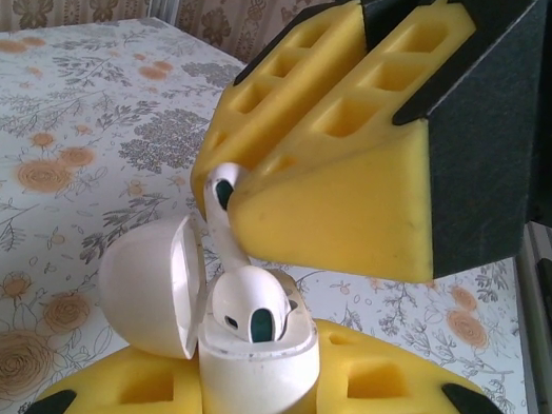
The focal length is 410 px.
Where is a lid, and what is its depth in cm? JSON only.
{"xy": [152, 272], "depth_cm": 6.2}
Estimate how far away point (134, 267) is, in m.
0.064
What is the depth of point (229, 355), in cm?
6.1
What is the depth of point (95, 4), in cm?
68.6
